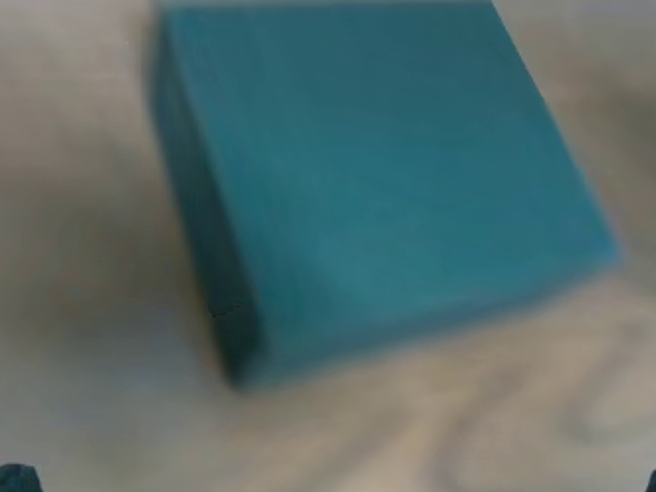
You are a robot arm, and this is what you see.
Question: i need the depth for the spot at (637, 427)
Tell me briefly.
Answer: That's 15.4 inches.

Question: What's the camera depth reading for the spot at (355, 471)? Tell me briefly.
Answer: About 12.8 inches.

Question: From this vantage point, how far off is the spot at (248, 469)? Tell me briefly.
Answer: The depth is 12.1 inches.

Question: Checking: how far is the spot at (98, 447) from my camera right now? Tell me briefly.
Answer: The camera is 11.5 inches from the spot at (98, 447).

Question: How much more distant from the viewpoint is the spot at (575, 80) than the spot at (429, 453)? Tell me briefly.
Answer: The spot at (575, 80) is farther by 7.3 inches.

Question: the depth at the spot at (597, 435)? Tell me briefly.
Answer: It's 15.0 inches away.

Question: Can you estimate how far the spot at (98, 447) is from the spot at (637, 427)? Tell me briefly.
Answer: Approximately 12.4 inches.

